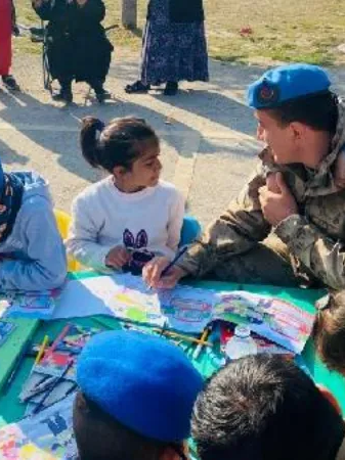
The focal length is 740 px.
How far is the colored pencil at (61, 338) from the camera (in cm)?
252.7
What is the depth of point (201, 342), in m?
2.531
